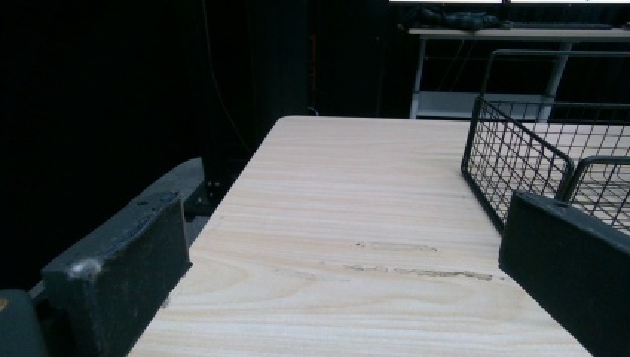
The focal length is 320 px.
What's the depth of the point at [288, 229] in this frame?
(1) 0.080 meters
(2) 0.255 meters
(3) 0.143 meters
2
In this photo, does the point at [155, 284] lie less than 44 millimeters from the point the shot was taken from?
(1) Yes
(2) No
2
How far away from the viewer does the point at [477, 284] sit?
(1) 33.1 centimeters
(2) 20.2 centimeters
2
